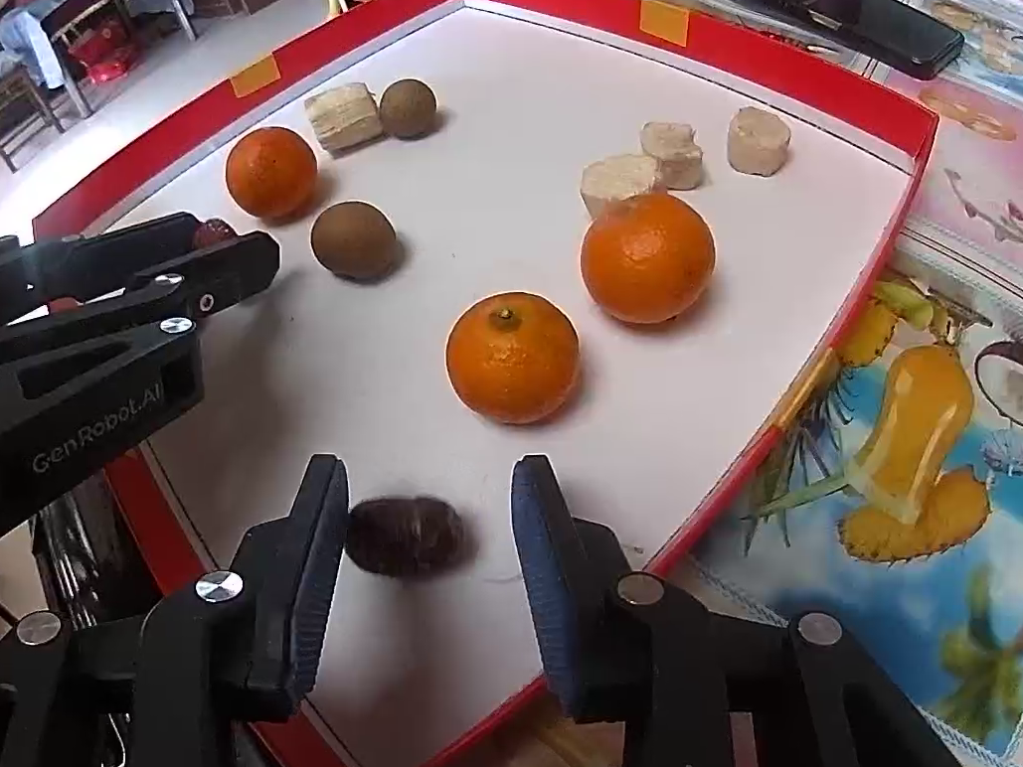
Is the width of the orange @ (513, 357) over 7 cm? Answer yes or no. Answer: No
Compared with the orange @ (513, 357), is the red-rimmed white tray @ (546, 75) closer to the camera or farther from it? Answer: Farther
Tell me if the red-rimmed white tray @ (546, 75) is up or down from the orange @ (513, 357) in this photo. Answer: Up
